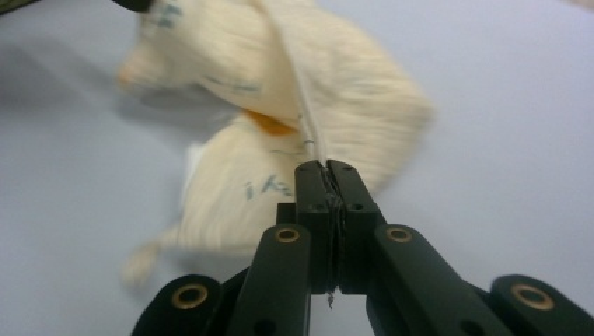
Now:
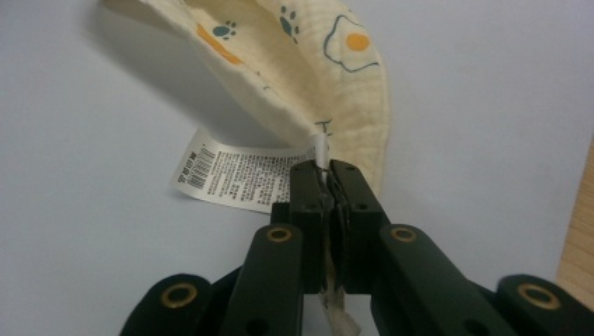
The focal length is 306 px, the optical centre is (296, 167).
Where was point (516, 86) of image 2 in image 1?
out of view
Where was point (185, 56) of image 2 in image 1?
hidden
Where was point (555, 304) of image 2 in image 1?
on the gripper
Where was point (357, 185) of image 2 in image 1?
on the gripper
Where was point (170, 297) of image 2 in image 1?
on the gripper
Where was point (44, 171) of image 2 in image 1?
out of view
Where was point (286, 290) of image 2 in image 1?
on the gripper
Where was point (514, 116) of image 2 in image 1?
out of view
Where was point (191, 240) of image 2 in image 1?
out of view
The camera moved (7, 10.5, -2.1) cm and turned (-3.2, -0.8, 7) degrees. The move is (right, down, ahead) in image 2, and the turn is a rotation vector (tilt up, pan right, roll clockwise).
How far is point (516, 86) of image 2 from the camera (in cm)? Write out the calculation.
Same point in image 1: out of view, so can't triangulate
Depth by eye ≈ 15.9 cm
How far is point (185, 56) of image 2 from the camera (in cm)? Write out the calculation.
Same point in image 1: hidden, so can't triangulate
Depth by eye ≈ 17.8 cm
